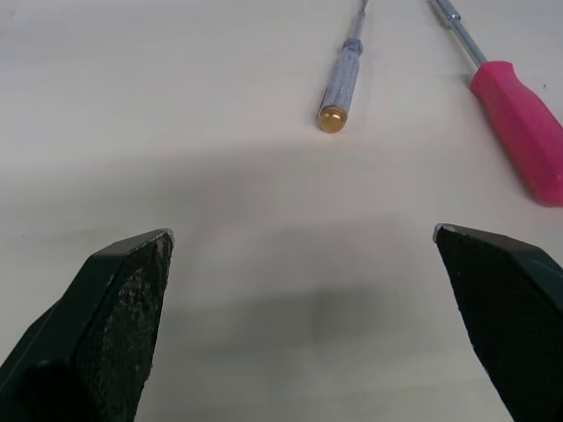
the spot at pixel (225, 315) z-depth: 124 mm.
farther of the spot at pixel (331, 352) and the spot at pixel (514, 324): The spot at pixel (331, 352).
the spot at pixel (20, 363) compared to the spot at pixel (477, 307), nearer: The spot at pixel (20, 363).
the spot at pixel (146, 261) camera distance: 84 mm.
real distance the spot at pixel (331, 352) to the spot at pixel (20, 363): 89 mm.
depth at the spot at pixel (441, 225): 105 mm.
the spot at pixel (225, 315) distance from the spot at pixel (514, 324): 80 mm.
